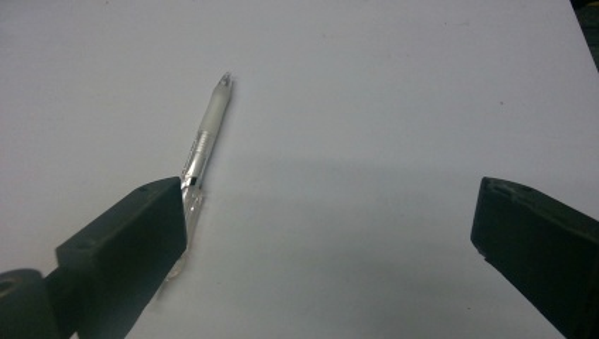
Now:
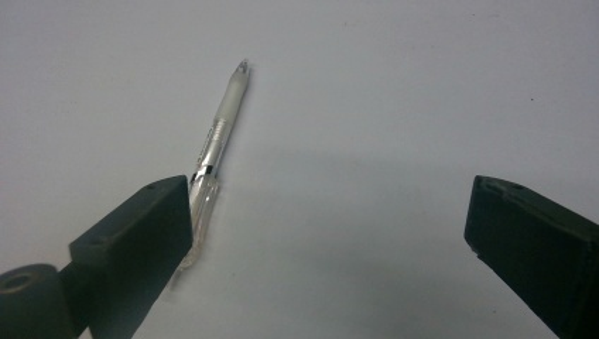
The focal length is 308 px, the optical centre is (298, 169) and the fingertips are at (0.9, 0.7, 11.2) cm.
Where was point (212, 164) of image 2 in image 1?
[196, 175]
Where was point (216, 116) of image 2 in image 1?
[200, 129]
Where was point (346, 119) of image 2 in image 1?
[331, 126]
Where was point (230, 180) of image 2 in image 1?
[215, 190]
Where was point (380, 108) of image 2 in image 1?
[364, 115]
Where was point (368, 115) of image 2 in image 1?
[352, 122]
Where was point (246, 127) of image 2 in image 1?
[230, 138]
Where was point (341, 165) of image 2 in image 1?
[327, 172]
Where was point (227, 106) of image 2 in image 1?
[210, 119]
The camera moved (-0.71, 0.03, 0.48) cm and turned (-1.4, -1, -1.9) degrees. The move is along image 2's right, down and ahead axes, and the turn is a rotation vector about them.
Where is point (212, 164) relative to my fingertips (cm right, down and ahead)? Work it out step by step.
Same point in image 1: (196, 175)
Lens distortion: small
With the camera's turn undone = (196, 175) rotated by (1.4, 1, 1.9) degrees = (202, 164)
Shift in x = 202 − 212 = -10 px
Pixels from centre = 202 − 298 = -96 px
Depth = (focal length × move right − pixels from centre × move ahead) / shift = (308 × (-0.71) − (-96) × 0.48) / (-10) = (-218.68 − (-46.08)) / (-10) = -172.6 / (-10) = 17.3 cm
Right of the camera = (x − centre x) × depth / focal length = (212 − 298) × 17.3 / 308 = -4.8 cm
Down from the camera = (y − centre y) × depth / focal length = (164 − 169) × 17.3 / 308 = -0.3 cm
Offset = (right, down, depth) − fingertips = (-4.8, -0.3, 17.3) − (0.9, 0.7, 11.2) = (-5.7, -1.0, 6.1) cm
Between the fingers? no
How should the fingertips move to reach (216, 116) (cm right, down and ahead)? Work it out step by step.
Same point in image 1: (200, 129)
Lens distortion: small
With the camera's turn undone = (200, 129) rotated by (1.4, 1, 1.9) degrees = (207, 118)
Shift in x = 207 − 216 = -9 px, too small to triangulate
Depth by eye ≈ 18.9 cm
Right of the camera = (x − centre x) × depth / focal length = (216 − 298) × 18.9 / 308 = -5.0 cm
Down from the camera = (y − centre y) × depth / focal length = (116 − 169) × 18.9 / 308 = -3.3 cm
Offset = (right, down, depth) − fingertips = (-5.0, -3.3, 18.9) − (0.9, 0.7, 11.2) = (-5.9, -4.0, 7.7) cm
Between the fingers? no
